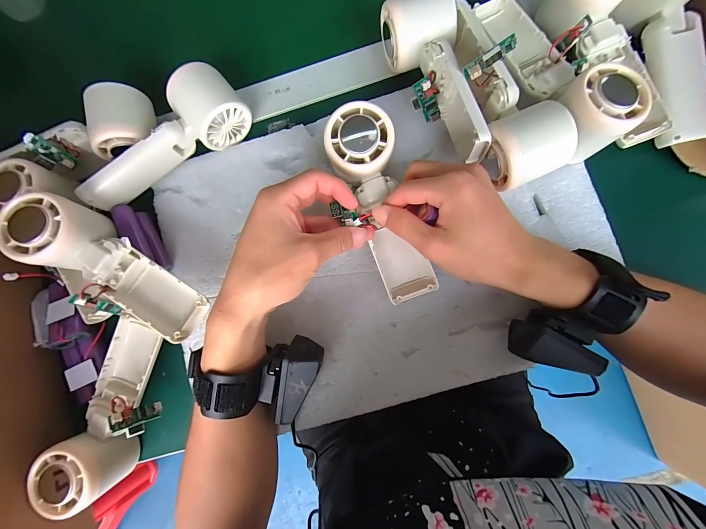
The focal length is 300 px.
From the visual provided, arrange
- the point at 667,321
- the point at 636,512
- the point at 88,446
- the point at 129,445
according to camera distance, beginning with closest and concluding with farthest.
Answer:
the point at 636,512 < the point at 667,321 < the point at 88,446 < the point at 129,445

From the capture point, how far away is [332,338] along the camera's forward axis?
273 millimetres

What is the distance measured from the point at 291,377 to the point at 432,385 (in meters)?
0.124

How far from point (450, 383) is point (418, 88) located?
0.261m

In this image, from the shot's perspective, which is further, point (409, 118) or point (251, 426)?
point (409, 118)

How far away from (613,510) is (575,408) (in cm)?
96.4

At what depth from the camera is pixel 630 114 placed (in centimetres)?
22.1

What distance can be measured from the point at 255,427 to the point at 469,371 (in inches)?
7.19

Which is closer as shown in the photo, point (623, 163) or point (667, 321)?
point (667, 321)

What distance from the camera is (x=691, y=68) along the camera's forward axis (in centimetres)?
25.1

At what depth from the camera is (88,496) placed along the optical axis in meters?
0.236

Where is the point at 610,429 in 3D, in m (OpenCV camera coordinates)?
(0.777, 0.497, 0.894)

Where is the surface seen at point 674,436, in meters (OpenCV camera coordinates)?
(0.883, 0.472, 0.814)

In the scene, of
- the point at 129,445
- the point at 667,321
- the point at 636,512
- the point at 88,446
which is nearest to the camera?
the point at 636,512

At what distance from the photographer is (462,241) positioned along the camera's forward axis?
203mm

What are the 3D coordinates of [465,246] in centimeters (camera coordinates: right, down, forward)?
(7.7, -1.2, 20.3)

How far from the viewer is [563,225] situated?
26.4 cm

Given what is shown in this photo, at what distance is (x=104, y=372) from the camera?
0.271m

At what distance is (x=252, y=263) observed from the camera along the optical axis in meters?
0.194

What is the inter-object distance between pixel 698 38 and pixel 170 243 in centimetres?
50.1

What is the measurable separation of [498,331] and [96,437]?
1.193ft

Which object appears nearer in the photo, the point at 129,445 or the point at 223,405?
the point at 223,405

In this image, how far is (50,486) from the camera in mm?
247
